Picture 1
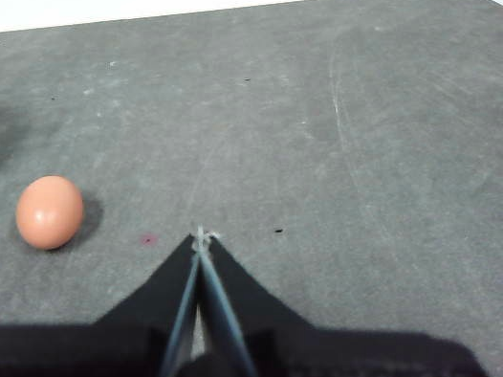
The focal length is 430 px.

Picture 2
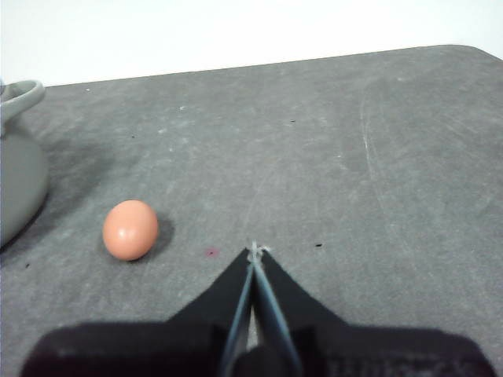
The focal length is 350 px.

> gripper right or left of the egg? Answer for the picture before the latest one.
right
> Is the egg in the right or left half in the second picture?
left
